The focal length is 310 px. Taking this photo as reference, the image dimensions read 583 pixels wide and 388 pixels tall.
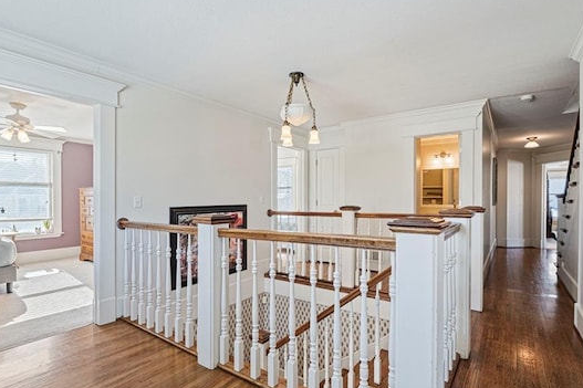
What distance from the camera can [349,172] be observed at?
5.04m

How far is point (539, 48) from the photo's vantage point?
2.54 meters

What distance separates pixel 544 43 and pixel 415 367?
271 cm

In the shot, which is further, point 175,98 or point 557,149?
point 557,149

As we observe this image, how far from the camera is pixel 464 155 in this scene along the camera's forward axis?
13.0 feet

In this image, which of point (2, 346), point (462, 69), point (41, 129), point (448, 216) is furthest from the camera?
point (41, 129)

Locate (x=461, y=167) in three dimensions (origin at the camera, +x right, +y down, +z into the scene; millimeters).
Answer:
(2184, -335, 3973)

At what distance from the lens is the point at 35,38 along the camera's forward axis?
7.86ft

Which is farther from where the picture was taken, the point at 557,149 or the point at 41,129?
the point at 557,149

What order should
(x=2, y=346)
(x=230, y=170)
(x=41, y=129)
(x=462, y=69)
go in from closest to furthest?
(x=2, y=346) → (x=462, y=69) → (x=230, y=170) → (x=41, y=129)

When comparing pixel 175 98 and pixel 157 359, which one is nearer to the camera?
pixel 157 359

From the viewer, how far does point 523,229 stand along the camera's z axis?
291 inches

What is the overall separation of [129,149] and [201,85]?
1.02 meters

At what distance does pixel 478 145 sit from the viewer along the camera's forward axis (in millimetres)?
3860

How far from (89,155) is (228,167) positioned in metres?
4.27

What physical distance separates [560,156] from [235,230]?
26.8ft

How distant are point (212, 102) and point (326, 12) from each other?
7.25 ft

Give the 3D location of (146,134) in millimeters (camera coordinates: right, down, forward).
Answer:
(-1487, -609, 3223)

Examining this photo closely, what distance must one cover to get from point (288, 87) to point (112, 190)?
80.8 inches

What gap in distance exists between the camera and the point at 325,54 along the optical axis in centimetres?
264

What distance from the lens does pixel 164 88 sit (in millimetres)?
3379

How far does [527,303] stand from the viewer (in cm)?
320

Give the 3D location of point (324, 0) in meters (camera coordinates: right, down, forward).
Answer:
(0.20, -1.18, 1.93)
